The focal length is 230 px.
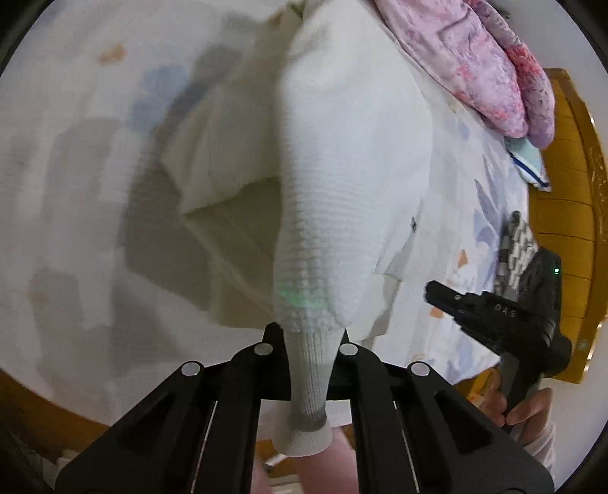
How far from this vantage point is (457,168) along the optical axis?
1.391ft

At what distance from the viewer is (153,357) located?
0.682 ft

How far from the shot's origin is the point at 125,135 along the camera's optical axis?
183 millimetres

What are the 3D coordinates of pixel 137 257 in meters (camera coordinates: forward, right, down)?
(0.201, -0.178, 0.014)

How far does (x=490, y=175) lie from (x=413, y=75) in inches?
15.73

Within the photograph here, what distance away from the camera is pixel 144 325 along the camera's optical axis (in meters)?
0.20

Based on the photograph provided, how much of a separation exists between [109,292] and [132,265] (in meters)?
0.05

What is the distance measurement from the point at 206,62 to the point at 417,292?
494 millimetres

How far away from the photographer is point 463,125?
445 millimetres

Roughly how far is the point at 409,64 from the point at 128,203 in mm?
561

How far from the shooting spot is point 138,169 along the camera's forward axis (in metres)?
0.20

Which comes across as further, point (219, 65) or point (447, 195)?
point (447, 195)

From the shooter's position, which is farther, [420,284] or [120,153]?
[420,284]

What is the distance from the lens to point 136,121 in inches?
7.34

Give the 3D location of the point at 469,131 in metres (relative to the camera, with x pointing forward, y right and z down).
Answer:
(0.459, 0.451, -0.307)

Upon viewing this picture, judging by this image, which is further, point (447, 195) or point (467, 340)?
point (467, 340)

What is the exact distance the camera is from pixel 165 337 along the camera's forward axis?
0.702 ft
